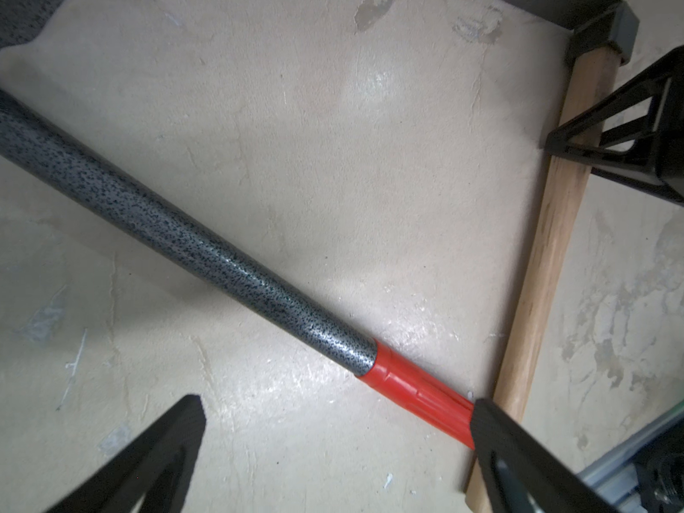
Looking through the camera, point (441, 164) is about 0.201m away.
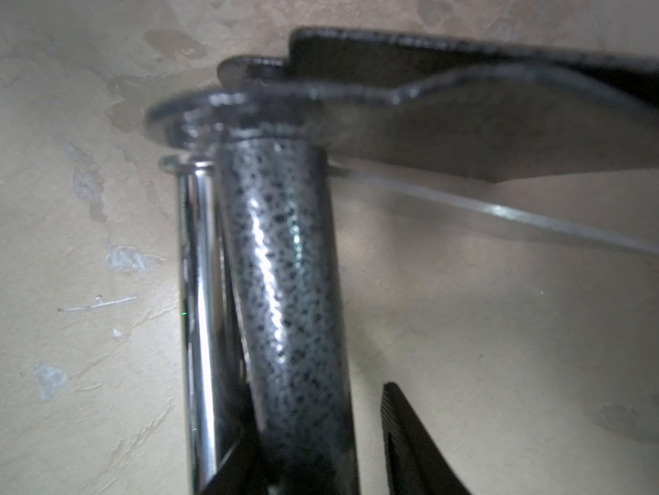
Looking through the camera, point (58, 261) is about 0.140m away.
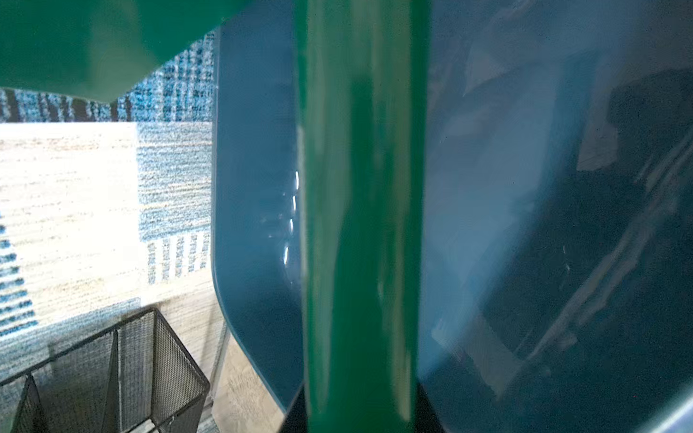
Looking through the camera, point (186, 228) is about 0.360m away.
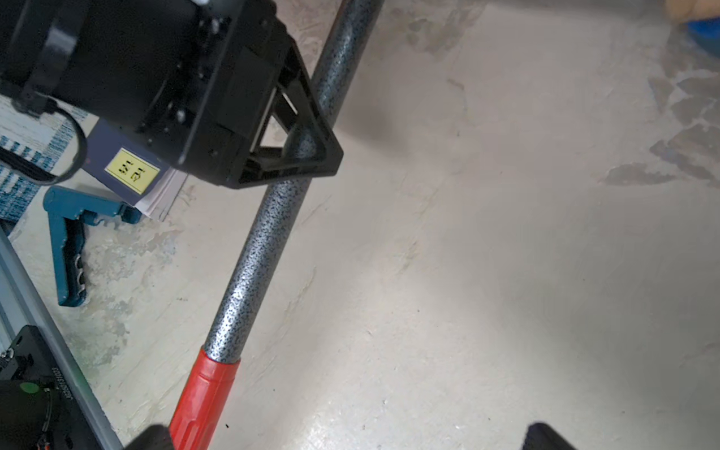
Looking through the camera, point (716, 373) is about 0.197m away.
